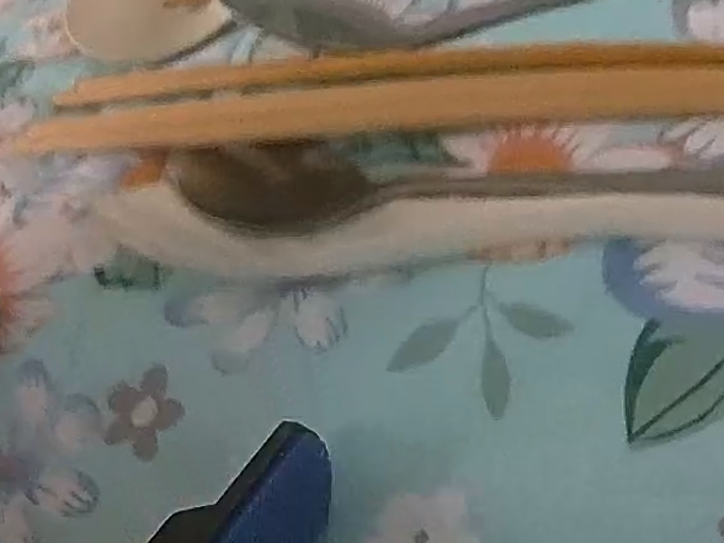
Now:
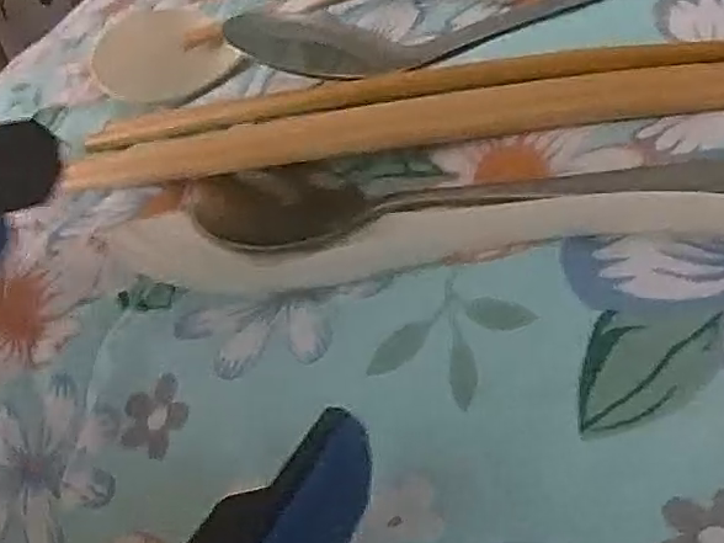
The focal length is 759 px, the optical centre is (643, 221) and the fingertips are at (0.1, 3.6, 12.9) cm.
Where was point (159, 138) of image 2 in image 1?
[137, 101]
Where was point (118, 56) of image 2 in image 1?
[93, 9]
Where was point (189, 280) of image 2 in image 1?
[176, 260]
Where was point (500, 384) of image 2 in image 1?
[537, 390]
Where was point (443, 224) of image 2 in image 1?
[459, 215]
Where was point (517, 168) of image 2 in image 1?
[537, 160]
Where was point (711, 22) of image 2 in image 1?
out of view
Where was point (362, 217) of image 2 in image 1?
[367, 202]
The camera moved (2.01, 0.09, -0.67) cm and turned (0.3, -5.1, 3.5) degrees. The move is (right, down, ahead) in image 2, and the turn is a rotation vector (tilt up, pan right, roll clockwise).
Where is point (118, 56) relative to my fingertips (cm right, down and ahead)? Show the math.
Match in image 1: (93, 9)
Lens distortion: too large to triangulate
Depth ≈ 23.6 cm
Right of the camera ≈ -20.2 cm
Down from the camera ≈ -6.4 cm
Offset = (right, down, depth) - fingertips = (-20.2, -6.4, 23.6) - (0.1, 3.6, 12.9) = (-20.3, -10.0, 10.7) cm
Between the fingers? no
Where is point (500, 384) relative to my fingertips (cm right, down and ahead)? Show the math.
Match in image 1: (537, 390)
Lens distortion: small
With the camera's turn undone = (537, 390) rotated by (-0.3, 5.1, -3.5) degrees = (616, 397)
Disparity in x = 616 - 500 = 116 px
Pixels from centre = 616 - 643 = -27 px
Depth = (focal length × move right - pixels from centre × move ahead) / disparity = (759 × 2.01 - (-27) × (-0.67)) / 116 = (1525.59 - 18.09) / 116 = 1507.5 / 116 = 13.0 cm
Right of the camera = (x - centre x) × depth / focal length = (500 - 643) × 13.0 / 759 = -2.4 cm
Down from the camera = (y - centre y) × depth / focal length = (384 - 221) × 13.0 / 759 = 2.8 cm
Offset = (right, down, depth) - fingertips = (-2.4, 2.8, 13.0) - (0.1, 3.6, 12.9) = (-2.5, -0.8, 0.1) cm
Between the fingers? maybe
